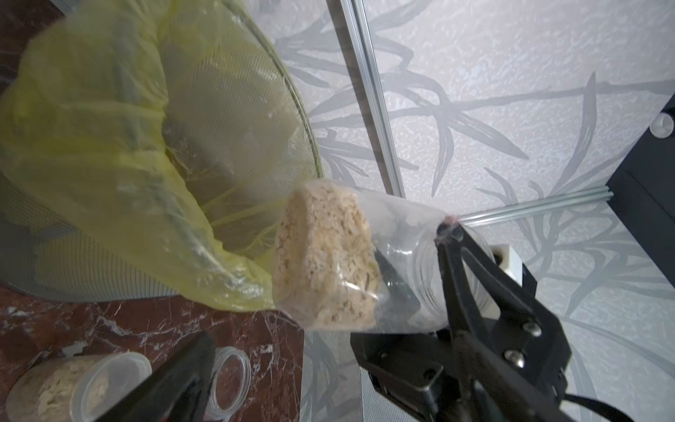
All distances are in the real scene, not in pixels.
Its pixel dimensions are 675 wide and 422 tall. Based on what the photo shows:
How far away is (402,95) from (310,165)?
0.26 m

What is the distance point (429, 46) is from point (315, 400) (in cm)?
87.7

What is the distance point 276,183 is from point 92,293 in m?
0.23

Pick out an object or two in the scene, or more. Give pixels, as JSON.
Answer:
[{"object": "wide clear jar", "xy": [328, 255]}]

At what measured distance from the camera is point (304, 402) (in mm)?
709

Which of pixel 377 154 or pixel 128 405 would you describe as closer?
pixel 128 405

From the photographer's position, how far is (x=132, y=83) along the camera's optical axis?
111 mm

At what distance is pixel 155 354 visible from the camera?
0.35 metres

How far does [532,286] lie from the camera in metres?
0.19

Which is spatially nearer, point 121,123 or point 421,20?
point 121,123

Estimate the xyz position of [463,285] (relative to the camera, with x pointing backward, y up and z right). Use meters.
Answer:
(-0.110, -0.033, 0.059)

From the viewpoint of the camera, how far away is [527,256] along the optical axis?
690 mm

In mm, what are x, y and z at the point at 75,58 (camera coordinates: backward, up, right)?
(-105, 63, -116)

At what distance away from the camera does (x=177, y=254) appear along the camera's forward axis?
4.68 inches

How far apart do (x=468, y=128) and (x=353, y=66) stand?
29.9cm

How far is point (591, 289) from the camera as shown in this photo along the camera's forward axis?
23.78 inches

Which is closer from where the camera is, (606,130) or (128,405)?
(128,405)

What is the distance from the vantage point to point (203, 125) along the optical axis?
0.34 metres
